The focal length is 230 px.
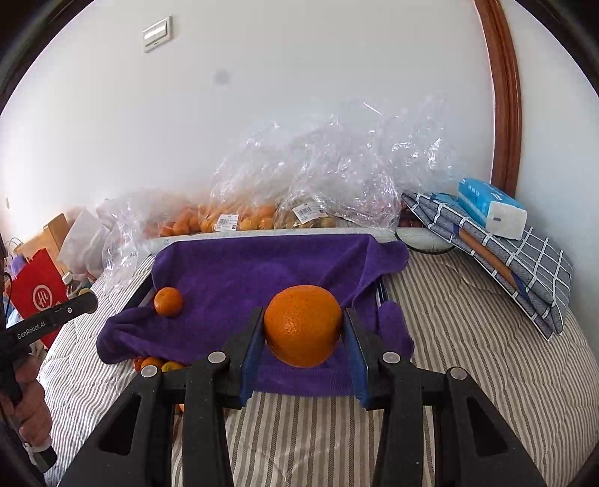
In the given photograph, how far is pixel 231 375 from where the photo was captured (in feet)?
0.229

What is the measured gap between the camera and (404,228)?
337 mm

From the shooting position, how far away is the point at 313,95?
0.373m

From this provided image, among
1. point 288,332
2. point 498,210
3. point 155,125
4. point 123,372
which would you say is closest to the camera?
point 288,332

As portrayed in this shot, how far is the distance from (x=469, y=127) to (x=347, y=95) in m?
0.293

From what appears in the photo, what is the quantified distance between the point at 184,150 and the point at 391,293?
1.676ft

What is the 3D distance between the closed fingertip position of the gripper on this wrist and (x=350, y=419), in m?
0.109

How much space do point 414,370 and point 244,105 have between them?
0.498 m

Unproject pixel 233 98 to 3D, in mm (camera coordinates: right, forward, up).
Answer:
(-146, 380, 322)

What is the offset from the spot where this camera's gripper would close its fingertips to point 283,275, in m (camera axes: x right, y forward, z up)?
(-0.028, 0.171, 0.010)

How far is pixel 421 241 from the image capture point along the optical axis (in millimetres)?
314

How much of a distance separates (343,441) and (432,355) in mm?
120

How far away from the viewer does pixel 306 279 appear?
28.7 centimetres

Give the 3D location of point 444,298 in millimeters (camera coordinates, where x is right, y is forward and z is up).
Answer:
(176, 247, -54)

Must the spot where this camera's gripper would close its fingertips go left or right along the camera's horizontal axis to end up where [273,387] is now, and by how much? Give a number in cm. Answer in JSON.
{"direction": "left", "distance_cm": 2.7}

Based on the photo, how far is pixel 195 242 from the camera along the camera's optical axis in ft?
1.160

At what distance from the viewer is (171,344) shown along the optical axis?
22.5 centimetres

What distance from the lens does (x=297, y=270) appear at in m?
0.306

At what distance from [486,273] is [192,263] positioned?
46.2cm

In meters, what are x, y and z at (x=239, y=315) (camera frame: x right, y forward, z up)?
(-0.076, 0.257, -0.072)

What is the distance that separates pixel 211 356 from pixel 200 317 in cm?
21.1

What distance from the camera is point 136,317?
240mm

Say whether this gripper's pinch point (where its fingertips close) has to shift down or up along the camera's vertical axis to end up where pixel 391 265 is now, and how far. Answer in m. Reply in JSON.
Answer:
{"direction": "up", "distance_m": 0.024}

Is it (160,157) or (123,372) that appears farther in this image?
(160,157)

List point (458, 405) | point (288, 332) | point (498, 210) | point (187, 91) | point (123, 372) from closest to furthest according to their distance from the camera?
point (458, 405) < point (288, 332) < point (123, 372) < point (498, 210) < point (187, 91)

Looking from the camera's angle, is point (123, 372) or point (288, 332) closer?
point (288, 332)

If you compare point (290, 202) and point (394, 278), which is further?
point (290, 202)
